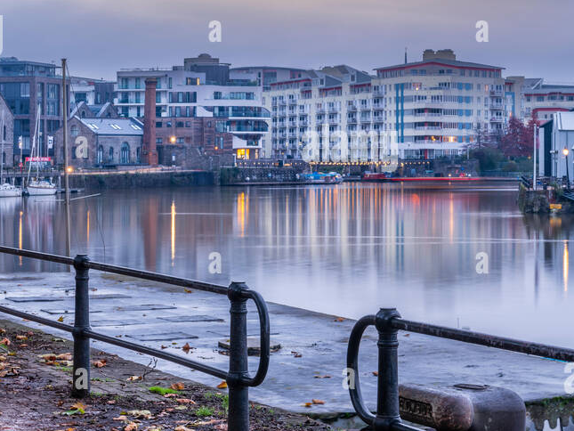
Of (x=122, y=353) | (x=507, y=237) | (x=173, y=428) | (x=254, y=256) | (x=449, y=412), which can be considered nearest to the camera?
(x=449, y=412)

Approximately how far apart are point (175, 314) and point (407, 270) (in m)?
33.1

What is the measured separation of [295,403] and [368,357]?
4375 mm

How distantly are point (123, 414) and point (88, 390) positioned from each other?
2.52ft

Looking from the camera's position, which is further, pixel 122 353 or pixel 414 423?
pixel 122 353

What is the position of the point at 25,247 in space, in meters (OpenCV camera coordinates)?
(-15.32, 1.84, 68.25)

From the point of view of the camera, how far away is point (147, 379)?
12.9 m

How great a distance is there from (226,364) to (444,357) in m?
3.47

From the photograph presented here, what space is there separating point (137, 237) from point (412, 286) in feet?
97.5

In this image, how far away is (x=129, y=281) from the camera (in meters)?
31.2

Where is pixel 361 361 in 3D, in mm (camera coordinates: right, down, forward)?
(1126, 2184, 17221)

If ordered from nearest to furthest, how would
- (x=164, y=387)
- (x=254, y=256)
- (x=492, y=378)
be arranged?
(x=164, y=387), (x=492, y=378), (x=254, y=256)

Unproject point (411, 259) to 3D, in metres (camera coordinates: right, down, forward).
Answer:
(6.60, 2.33, 60.45)

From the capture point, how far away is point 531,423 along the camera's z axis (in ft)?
46.6

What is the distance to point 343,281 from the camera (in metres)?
50.4

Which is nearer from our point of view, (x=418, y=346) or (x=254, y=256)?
(x=418, y=346)

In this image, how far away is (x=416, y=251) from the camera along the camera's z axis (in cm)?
6495

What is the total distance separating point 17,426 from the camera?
31.6ft

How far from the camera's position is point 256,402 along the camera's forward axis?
12240 millimetres

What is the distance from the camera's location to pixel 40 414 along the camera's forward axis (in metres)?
10.2

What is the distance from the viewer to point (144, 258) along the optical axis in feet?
193

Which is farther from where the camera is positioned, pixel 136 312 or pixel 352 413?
pixel 136 312

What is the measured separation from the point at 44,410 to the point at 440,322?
28605 mm
